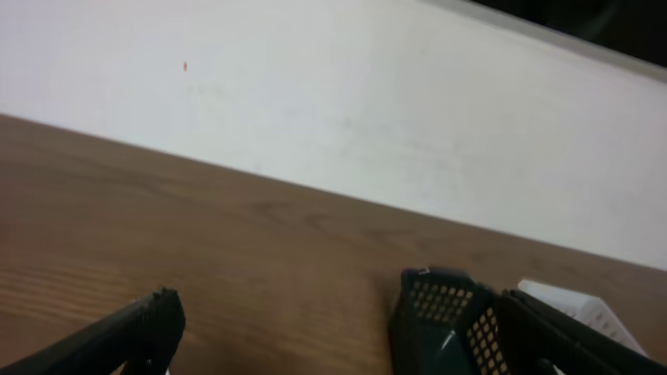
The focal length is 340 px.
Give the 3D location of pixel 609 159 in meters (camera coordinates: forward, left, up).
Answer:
(0.624, -0.509, 0.052)

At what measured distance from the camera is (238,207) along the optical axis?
21.41 inches

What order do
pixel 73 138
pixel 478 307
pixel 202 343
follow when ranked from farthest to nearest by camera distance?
1. pixel 73 138
2. pixel 478 307
3. pixel 202 343

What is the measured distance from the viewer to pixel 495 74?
536 millimetres

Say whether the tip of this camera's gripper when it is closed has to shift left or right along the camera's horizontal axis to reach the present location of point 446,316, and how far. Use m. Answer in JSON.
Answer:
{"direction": "right", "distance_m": 0.144}

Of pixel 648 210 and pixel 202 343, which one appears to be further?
pixel 648 210

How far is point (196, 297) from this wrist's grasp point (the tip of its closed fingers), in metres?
0.35

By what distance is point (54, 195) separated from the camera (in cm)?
45.6

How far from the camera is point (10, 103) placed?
56.2 cm

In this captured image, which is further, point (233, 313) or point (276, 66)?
point (276, 66)

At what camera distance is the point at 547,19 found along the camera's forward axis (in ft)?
1.63

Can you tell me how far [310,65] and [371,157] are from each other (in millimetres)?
194

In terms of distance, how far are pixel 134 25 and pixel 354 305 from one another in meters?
0.51

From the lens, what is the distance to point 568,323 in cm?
6.9

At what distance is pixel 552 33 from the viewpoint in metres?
0.51

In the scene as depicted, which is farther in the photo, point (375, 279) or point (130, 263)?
point (375, 279)

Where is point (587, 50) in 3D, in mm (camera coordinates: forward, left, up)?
(518, -389, 213)

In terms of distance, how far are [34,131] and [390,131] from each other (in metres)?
0.60

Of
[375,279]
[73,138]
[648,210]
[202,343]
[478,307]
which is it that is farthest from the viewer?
[648,210]

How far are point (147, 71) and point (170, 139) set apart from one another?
0.12 meters

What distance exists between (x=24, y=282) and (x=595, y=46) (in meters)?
0.81

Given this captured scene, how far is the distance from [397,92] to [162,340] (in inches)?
20.57

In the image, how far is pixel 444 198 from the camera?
0.67 m

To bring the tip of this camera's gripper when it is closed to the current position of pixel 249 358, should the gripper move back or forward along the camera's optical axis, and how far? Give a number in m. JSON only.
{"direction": "forward", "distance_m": 0.254}

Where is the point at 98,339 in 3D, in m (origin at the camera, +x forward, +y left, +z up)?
(0.066, 0.047, -0.030)

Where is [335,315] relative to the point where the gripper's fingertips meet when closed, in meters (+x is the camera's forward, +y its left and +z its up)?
(0.330, 0.000, -0.126)

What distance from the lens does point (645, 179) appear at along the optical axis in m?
0.65
